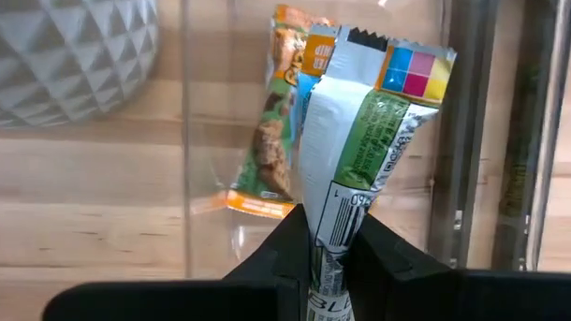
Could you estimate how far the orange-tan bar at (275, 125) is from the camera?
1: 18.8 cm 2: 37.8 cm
1
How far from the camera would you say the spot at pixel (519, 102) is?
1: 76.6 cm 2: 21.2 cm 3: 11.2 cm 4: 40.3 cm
2
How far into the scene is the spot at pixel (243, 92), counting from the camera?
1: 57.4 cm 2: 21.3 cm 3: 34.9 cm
2
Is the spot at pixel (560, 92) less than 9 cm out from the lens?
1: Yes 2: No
2
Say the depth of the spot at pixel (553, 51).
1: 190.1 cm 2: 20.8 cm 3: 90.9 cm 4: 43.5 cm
2
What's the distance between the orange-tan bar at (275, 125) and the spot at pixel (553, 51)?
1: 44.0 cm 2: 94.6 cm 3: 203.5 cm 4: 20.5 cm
4
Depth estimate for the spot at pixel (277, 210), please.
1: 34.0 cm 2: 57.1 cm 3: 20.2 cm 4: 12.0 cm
3
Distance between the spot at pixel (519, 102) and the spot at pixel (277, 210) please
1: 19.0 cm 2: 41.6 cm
1
